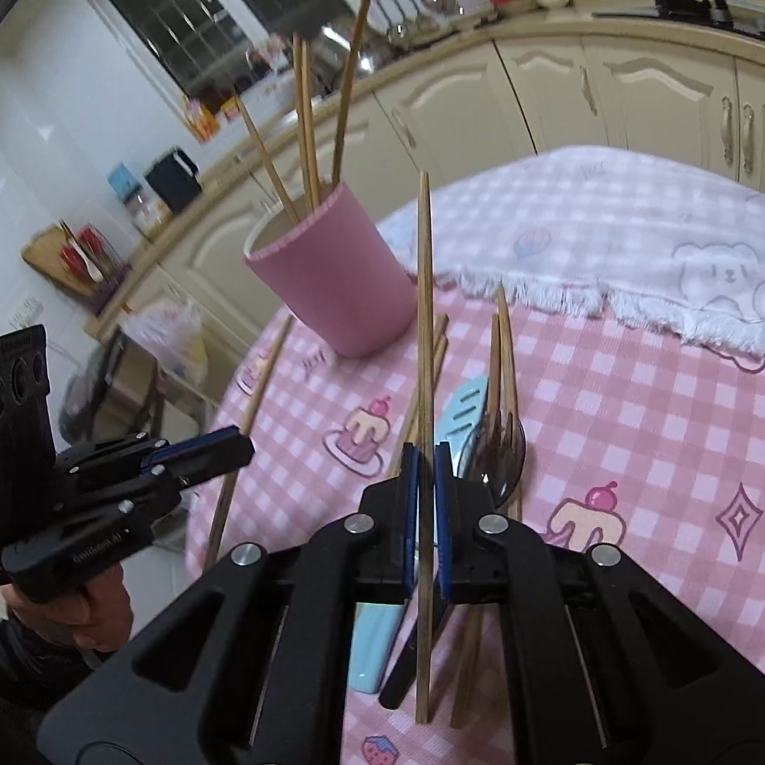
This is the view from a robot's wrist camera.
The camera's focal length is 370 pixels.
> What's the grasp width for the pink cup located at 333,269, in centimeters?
Somewhere near 7.6 centimeters.
